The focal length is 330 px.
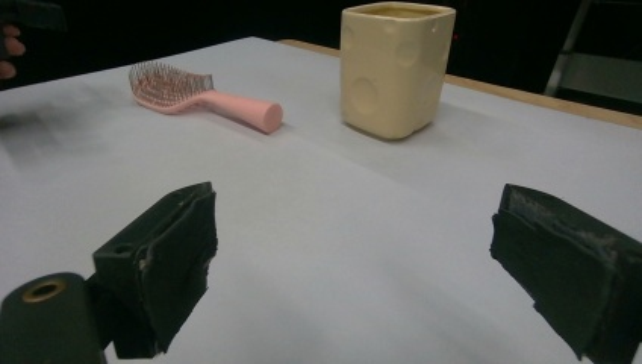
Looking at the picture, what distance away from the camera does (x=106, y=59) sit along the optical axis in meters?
1.057

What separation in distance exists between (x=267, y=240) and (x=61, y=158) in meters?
0.239

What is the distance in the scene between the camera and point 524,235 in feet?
0.245

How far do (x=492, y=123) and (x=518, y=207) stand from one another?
1.014ft

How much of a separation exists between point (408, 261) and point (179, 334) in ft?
0.434

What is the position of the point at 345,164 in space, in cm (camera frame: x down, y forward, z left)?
(-1.5, 28.8, -2.2)

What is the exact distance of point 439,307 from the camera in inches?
6.85

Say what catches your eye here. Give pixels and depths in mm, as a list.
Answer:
- cream square cup [394, 67]: 271 mm
- pink hairbrush [200, 94]: 373 mm

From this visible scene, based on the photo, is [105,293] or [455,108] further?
[455,108]

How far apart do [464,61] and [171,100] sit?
192.4 centimetres

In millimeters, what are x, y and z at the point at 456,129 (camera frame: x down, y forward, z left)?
(-53, 338, -140)

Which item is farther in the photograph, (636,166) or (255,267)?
(636,166)

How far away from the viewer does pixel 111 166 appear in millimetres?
297

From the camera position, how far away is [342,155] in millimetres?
301

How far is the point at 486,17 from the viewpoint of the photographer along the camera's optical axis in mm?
1648

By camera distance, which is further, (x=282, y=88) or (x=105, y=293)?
(x=282, y=88)

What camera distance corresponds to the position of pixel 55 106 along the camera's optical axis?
1.353 feet

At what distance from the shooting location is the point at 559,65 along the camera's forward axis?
1386 millimetres
